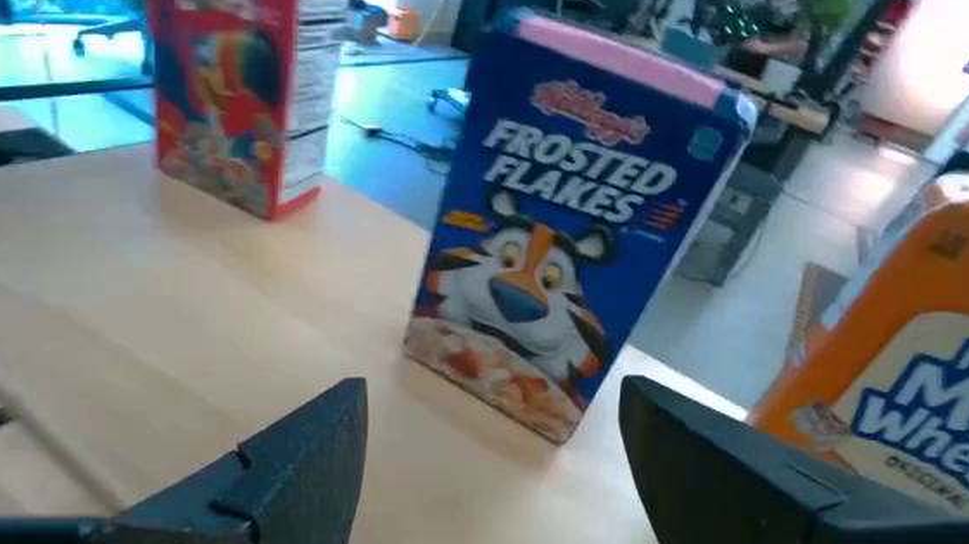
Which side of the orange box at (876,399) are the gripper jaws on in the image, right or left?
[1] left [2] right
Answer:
[1]
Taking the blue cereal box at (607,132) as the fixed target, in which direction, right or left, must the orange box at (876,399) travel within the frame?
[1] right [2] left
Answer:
[2]
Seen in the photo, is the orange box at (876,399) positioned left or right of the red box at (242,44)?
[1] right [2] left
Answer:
[1]
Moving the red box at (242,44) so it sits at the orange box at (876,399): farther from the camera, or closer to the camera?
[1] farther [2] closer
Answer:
[2]
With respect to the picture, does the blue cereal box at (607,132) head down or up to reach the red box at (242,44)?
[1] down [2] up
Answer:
[2]
